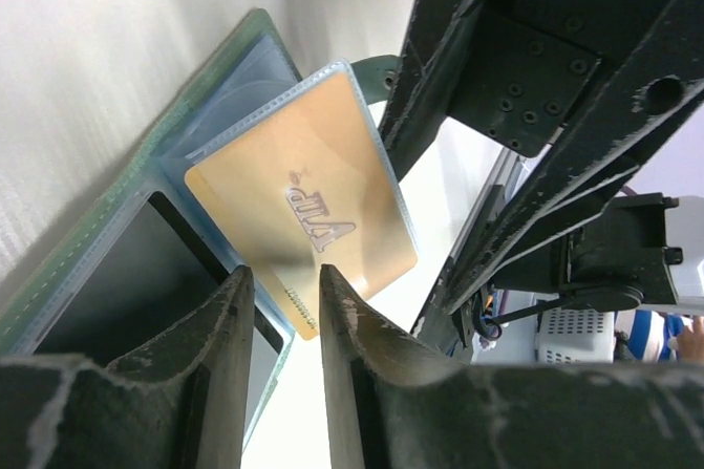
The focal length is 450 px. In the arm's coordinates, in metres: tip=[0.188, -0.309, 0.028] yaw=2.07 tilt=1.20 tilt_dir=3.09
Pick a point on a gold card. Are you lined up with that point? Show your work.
Gold card: pixel (295, 190)
Going straight down, the gripper lands at: (285, 275)
Offset right in the picture ≈ -0.009 m (measured parallel to the ground, though from here the point appears right of the landing spot)
Offset up in the picture ≈ 0.027 m
Picture right, in the arm's axes = (cos(yaw), sin(yaw)) = (cos(2.07), sin(2.07)) = (-0.479, 0.878)
Picture up, in the arm's axes = (-sin(yaw), cos(yaw)) = (-0.878, -0.479)
Move = offset right · picture right + offset up · picture up = -0.009 · (-0.479, 0.878) + 0.027 · (-0.878, -0.479) = (-0.019, -0.021) m
Goal = tip + move = (0.188, -0.309) + (-0.019, -0.021) = (0.169, -0.330) m
Distance to move = √((-0.019)² + (-0.021)²) = 0.028 m
Lined up (within 0.02 m)? 0.028 ≥ 0.02, so no
